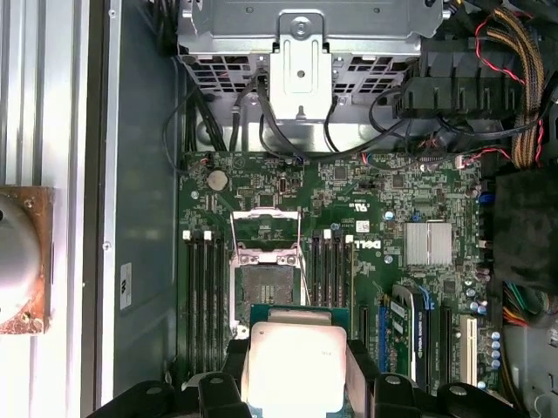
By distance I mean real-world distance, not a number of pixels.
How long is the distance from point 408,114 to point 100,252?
0.254 meters

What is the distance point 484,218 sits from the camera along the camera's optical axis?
0.340 m

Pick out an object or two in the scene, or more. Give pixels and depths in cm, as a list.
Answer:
- cpu [292,359]: 14.9 cm
- metal cage [301,52]: 26.8 cm
- open socket [262,282]: 34.3 cm

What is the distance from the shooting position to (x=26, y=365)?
364 millimetres

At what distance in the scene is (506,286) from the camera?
319mm

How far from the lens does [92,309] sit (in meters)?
0.198

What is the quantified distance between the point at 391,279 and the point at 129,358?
0.243 metres

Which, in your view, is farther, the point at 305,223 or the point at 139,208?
the point at 305,223

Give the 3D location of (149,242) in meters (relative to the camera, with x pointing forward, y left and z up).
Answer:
(0.273, 0.101, -0.024)

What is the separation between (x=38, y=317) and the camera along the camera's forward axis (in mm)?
359

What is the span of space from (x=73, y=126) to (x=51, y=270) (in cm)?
15.7

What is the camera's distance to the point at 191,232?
335mm

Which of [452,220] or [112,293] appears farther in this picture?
[452,220]

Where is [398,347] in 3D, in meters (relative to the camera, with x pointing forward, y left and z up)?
(0.298, -0.105, -0.117)

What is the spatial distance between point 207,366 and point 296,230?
16.1 centimetres

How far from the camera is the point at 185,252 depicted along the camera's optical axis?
1.133 feet

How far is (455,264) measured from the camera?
1.128ft
